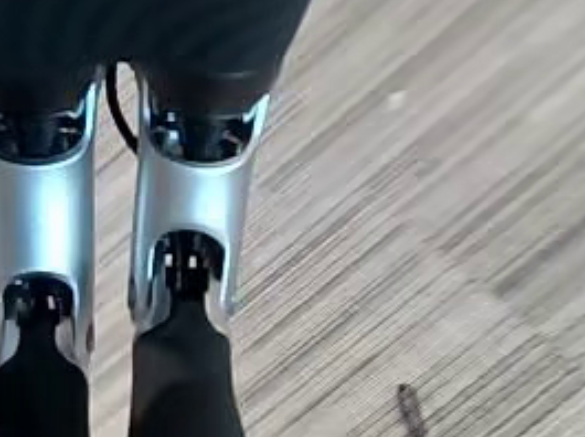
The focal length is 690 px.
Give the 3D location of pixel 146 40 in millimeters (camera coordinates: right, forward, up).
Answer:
(-15, 70, 18)

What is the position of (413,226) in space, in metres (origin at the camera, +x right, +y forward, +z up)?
(0.118, 0.736, -0.010)

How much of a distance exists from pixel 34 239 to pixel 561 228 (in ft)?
2.065

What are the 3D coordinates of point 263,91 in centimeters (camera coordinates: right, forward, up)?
(-0.4, 9.9, 1.7)

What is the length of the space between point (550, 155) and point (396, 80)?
0.627 ft

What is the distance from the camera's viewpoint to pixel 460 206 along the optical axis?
72.4cm

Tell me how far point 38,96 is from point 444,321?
62.5cm

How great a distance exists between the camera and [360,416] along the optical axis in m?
0.676

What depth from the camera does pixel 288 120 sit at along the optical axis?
2.834 ft

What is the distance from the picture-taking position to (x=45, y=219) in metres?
0.107

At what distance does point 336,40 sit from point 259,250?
0.887ft

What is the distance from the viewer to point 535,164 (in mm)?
710

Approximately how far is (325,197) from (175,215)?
0.687 m

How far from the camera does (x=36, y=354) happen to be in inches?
4.26

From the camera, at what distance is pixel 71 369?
111mm

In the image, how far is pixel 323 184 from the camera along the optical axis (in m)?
0.804

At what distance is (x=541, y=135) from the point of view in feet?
2.359
